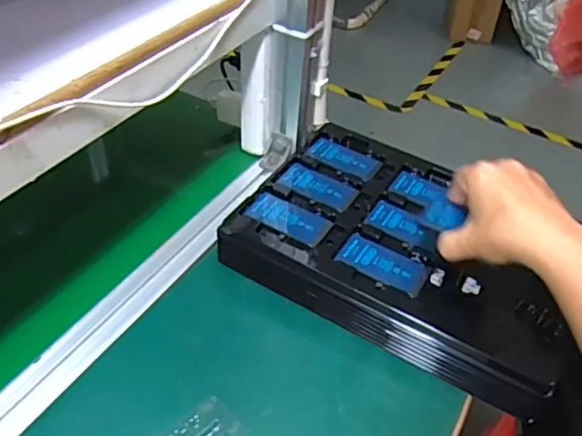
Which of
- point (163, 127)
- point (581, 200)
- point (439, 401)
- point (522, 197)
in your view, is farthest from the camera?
point (581, 200)

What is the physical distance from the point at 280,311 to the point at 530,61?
96.59 inches

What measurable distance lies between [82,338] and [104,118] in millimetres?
206

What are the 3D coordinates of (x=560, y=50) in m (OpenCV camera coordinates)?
(1.189, -0.739, 2.553)

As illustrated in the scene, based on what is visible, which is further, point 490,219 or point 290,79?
point 290,79

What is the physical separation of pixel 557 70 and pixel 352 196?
2.28m

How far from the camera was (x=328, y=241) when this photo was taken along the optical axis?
580 millimetres

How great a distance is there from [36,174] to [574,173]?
2.12 metres

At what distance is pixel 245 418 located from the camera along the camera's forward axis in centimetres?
48.3

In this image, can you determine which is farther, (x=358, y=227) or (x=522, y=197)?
(x=358, y=227)

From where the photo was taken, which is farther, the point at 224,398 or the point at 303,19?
the point at 303,19

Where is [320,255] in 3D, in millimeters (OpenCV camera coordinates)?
(29, 37, 570)

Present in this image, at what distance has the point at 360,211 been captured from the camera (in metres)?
0.62

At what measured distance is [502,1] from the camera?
2571mm

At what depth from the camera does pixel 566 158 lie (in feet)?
7.06

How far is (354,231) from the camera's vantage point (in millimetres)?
590

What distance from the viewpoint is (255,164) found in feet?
2.42

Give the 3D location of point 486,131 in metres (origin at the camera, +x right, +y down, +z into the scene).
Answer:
(0.737, -0.326, 2.188)

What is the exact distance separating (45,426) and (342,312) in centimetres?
27.3

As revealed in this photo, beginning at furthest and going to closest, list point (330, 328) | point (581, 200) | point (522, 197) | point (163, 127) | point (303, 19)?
1. point (581, 200)
2. point (163, 127)
3. point (303, 19)
4. point (330, 328)
5. point (522, 197)

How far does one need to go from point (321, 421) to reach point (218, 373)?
0.324 feet

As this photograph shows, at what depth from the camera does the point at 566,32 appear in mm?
2511

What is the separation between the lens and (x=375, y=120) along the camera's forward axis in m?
2.20
